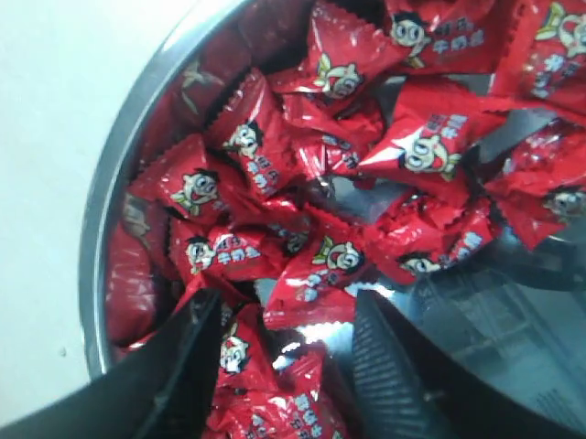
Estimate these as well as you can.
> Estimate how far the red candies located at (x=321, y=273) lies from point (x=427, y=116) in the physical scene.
5.4 cm
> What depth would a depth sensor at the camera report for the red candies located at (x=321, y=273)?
13.4 cm
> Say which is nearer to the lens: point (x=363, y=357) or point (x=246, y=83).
point (x=363, y=357)
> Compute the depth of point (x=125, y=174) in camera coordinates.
12.9 cm
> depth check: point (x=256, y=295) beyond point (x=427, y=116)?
yes
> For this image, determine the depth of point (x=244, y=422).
15.8 cm
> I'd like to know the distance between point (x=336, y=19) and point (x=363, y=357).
8.6 cm
